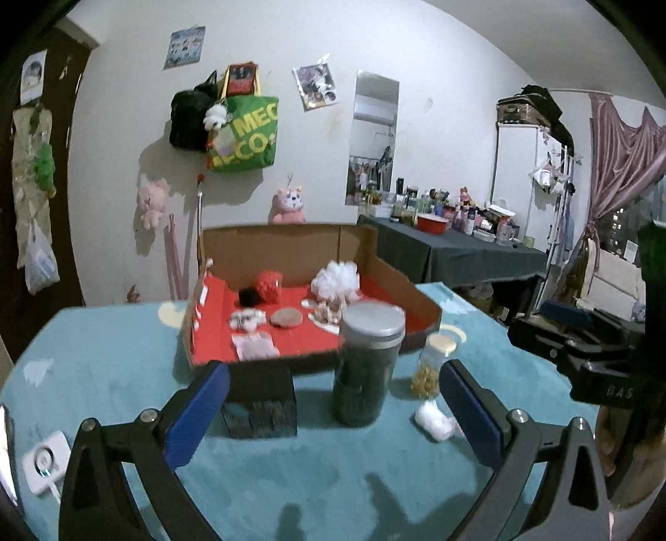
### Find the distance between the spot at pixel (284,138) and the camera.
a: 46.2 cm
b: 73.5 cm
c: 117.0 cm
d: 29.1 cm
c

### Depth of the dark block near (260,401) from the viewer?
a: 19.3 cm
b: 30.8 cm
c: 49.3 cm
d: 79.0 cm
a

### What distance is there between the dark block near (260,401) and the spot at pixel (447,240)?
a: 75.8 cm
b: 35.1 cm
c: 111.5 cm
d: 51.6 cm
c

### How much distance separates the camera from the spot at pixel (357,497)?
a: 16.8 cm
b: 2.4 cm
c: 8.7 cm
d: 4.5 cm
a

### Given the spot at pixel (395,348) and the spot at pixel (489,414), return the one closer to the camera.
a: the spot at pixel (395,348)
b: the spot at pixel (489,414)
b

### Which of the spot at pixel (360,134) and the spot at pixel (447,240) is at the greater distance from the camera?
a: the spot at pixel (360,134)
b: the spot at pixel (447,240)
a

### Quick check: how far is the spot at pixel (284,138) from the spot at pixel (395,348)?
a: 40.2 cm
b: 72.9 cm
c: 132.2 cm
c

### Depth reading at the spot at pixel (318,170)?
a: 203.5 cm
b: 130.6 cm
b

